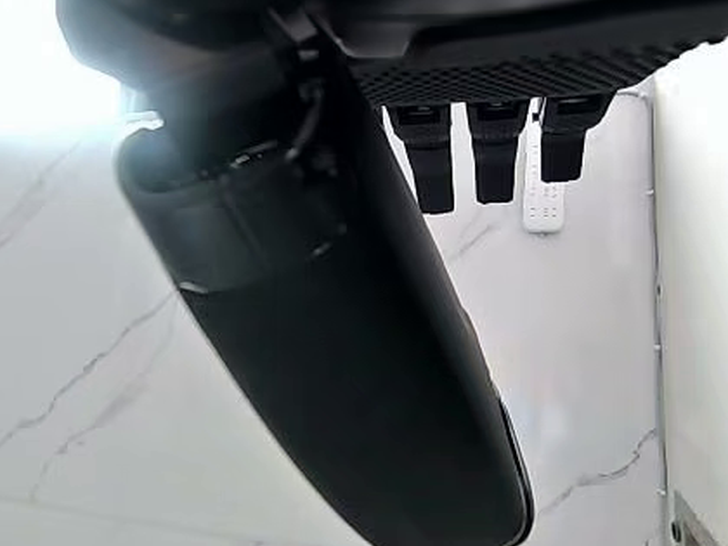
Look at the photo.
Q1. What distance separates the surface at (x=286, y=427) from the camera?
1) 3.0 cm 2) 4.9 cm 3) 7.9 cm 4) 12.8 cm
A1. 3

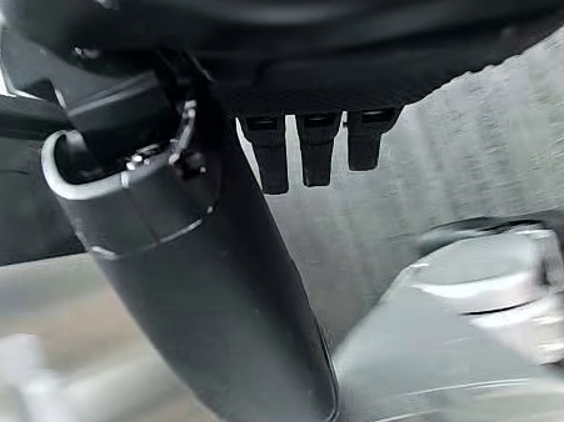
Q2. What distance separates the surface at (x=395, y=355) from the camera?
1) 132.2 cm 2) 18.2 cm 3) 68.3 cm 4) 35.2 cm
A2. 2

